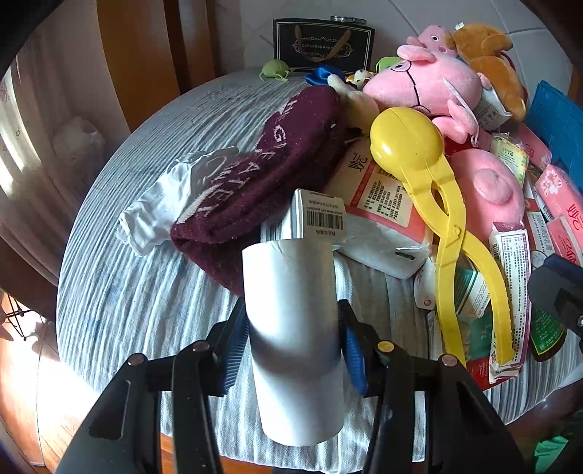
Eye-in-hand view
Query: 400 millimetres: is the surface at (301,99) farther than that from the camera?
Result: no
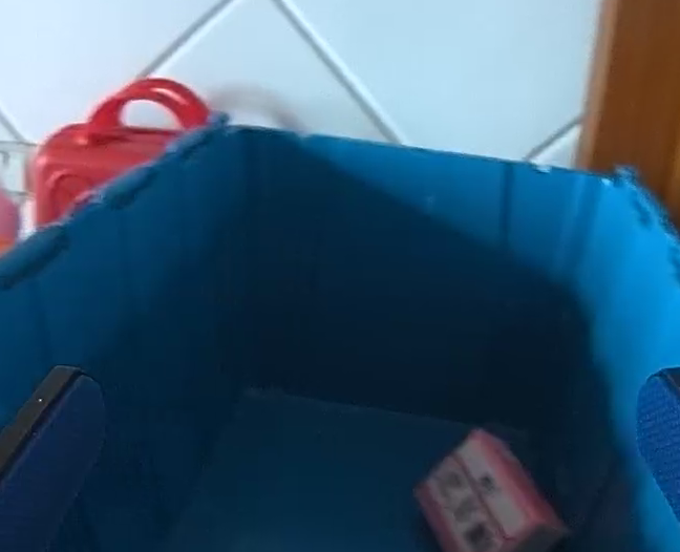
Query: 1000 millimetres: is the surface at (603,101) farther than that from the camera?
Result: no
